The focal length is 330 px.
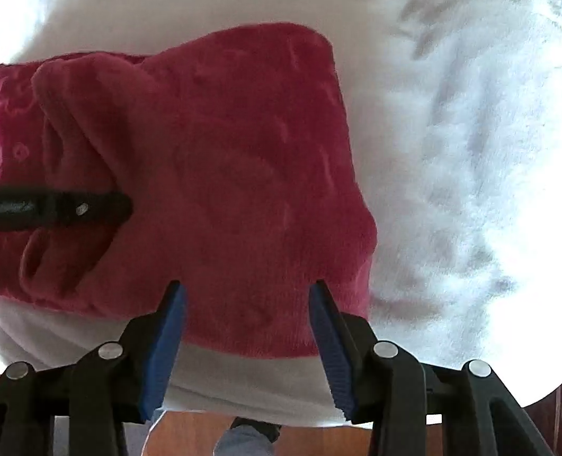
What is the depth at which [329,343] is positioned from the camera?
0.097 m

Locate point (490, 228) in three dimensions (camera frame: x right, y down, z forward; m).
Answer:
(0.139, 0.003, 0.186)

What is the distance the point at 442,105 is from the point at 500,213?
0.087 metres

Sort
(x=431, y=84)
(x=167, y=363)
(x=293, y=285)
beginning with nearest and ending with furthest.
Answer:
1. (x=167, y=363)
2. (x=293, y=285)
3. (x=431, y=84)

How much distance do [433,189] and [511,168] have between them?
0.209 ft

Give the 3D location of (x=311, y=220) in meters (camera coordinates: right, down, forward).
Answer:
(0.015, -0.004, 0.166)

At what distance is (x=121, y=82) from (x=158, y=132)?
0.038m

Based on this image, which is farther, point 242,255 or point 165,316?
point 242,255

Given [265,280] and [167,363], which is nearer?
[167,363]

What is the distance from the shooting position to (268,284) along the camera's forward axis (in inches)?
6.35

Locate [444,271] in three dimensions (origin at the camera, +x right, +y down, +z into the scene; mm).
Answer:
(104, 29, 190)

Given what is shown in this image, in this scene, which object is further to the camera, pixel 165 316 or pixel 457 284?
pixel 457 284

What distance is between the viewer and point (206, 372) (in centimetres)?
19.9

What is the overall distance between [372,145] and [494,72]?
0.123 m

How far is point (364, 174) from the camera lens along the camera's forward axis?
0.695 ft

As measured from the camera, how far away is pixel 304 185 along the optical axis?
0.558 ft

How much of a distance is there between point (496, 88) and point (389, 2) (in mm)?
126

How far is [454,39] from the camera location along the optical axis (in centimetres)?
21.0

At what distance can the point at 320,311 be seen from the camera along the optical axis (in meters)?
0.109

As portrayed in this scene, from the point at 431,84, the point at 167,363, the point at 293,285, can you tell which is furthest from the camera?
the point at 431,84

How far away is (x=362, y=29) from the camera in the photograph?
23.2 centimetres

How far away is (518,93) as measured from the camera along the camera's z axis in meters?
0.185

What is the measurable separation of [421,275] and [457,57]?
170 millimetres
